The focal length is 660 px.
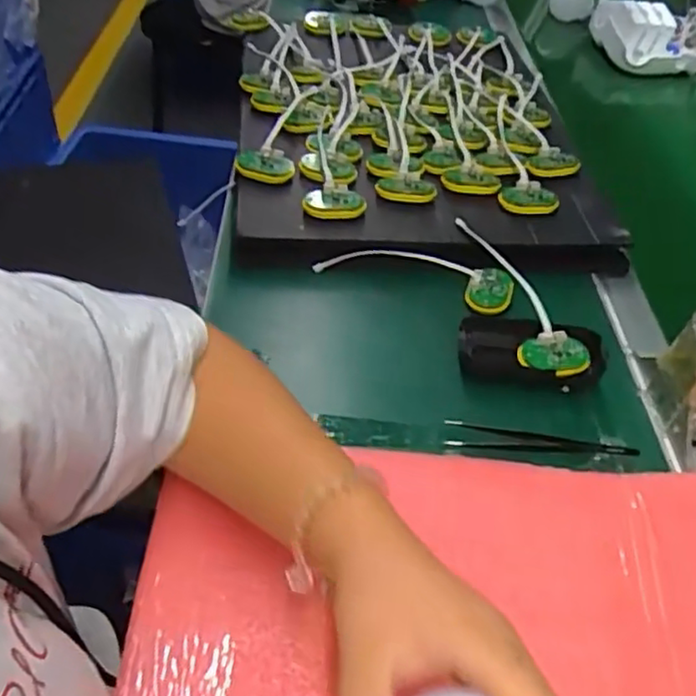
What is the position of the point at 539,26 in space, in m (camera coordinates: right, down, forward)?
(0.352, -0.592, 1.210)

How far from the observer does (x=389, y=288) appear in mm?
578

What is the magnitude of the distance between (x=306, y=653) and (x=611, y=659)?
0.555ft

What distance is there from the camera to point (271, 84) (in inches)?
28.78

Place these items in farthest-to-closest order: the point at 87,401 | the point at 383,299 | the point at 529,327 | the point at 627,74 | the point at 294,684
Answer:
the point at 627,74, the point at 383,299, the point at 529,327, the point at 294,684, the point at 87,401

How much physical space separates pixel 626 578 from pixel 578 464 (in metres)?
0.08

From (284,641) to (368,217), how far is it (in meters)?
0.38

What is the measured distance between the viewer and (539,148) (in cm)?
68.8

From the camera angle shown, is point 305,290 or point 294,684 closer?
point 294,684

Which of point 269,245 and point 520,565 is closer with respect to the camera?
point 520,565

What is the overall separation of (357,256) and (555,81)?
62.5 centimetres

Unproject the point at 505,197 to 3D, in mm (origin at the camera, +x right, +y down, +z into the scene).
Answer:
(150, -143, 624)

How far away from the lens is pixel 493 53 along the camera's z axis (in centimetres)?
85.0

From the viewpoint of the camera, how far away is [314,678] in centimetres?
34.1

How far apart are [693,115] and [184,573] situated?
99.4 cm

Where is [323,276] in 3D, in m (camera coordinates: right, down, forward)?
(-0.022, -0.064, 0.584)

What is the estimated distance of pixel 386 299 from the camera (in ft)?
1.91

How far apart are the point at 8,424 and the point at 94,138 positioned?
87.3 cm

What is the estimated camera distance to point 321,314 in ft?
1.97

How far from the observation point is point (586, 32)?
110.9cm

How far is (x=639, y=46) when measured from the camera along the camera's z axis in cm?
97.9

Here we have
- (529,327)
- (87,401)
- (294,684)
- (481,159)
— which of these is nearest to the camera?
(87,401)
